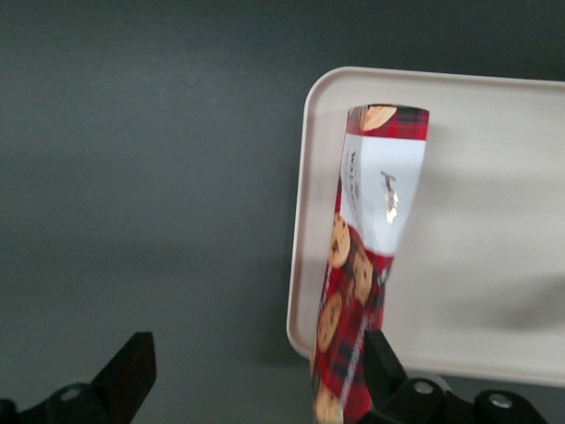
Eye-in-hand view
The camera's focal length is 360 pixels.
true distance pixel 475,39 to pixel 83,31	0.327 meters.
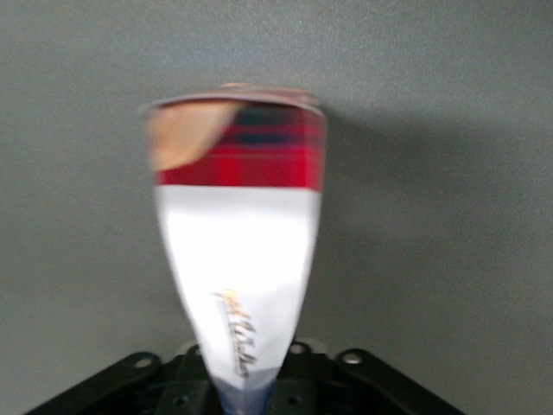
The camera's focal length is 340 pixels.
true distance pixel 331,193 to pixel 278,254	0.069 meters.
